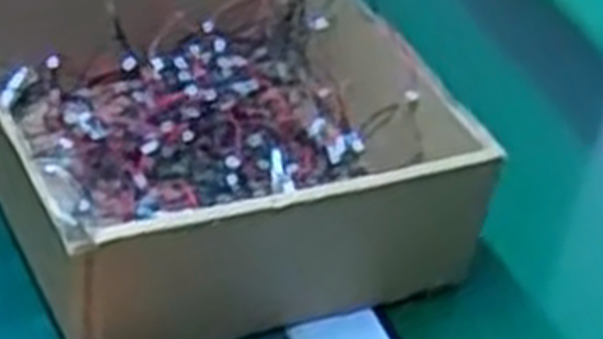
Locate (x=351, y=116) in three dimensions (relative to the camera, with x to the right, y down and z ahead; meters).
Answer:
(0.024, -0.026, 0.671)

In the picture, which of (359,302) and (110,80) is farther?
(110,80)

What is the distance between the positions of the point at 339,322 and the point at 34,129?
0.174 metres

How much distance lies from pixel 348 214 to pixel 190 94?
0.141 metres

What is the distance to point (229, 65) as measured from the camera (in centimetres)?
66.9

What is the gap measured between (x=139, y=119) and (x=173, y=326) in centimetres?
12.5

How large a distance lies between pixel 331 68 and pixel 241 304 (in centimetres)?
17.1

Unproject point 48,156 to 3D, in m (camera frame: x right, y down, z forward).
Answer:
(-0.117, -0.006, 0.624)

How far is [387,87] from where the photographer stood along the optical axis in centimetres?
62.9

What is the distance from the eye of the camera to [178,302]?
53.4cm

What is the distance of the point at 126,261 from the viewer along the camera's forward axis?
1.654ft

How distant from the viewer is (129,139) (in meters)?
0.619

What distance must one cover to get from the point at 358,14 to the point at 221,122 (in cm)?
8.5

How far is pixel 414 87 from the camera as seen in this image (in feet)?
2.034

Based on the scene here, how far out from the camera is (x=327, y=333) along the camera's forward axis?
0.569 meters

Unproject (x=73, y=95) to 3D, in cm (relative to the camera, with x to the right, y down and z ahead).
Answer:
(-10.8, -3.5, 64.3)

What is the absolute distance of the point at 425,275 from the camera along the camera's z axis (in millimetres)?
587

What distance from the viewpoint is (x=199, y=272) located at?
1.727 ft

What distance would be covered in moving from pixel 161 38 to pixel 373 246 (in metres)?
0.174
